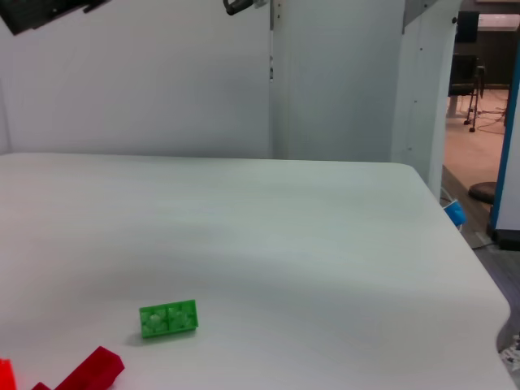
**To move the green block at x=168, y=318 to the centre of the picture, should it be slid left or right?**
Right

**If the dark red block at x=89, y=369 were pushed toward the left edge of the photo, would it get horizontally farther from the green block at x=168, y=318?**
Yes

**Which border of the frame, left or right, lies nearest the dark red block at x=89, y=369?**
Left

